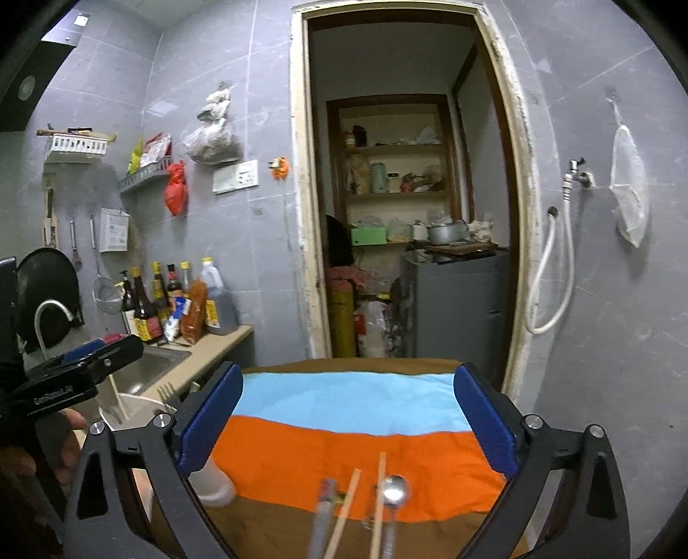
Operator: What's the z-distance of the spot at pixel (453, 345) from the camera? Reply in plain English.
Robot: Estimated at 118.8 cm.
Operator: The spot at pixel (179, 106) or the spot at pixel (468, 279), farther from camera? Reply in plain English.
Robot: The spot at pixel (468, 279), it's more distant.
Operator: distance camera the spot at pixel (544, 376)
Reply in plain English.
Robot: About 74.4 cm from the camera.
Operator: At what distance from the camera does the spot at pixel (530, 336) appear? Reply in plain English.
Robot: 74.1 cm from the camera.
